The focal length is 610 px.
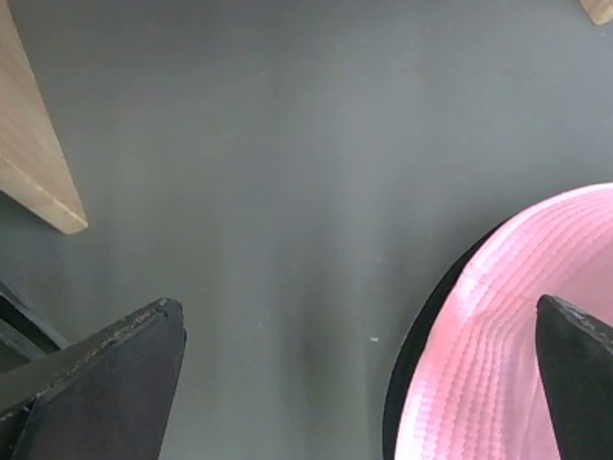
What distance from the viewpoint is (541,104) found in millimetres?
402

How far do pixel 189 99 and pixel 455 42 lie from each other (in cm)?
18.6

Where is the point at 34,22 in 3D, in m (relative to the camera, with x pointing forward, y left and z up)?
(0.420, 0.182, 0.140)

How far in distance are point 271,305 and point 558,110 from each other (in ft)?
0.766

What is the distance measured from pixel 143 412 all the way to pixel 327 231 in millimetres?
260

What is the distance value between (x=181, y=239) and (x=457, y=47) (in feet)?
0.747

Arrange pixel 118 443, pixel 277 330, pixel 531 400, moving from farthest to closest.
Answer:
pixel 277 330, pixel 531 400, pixel 118 443

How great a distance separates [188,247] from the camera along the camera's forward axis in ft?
1.235

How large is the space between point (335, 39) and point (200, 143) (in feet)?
0.385

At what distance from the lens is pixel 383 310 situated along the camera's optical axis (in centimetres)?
36.4

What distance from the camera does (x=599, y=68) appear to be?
1.345 feet

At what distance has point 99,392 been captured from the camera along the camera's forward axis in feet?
0.347

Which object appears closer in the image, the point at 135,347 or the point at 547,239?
the point at 135,347

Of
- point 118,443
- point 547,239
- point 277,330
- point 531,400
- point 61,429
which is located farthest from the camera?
point 277,330

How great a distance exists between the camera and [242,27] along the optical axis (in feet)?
1.373

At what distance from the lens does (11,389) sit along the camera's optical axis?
93 millimetres

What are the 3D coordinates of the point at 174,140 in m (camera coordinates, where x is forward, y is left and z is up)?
(0.396, 0.084, 0.058)

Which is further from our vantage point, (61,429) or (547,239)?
(547,239)

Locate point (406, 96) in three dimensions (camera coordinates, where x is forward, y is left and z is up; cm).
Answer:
(40.4, -6.7, 9.0)

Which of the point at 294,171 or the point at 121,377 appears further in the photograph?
the point at 294,171

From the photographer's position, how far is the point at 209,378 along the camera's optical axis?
35.5 centimetres

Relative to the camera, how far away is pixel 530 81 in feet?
1.336

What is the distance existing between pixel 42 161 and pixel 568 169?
1.054 feet
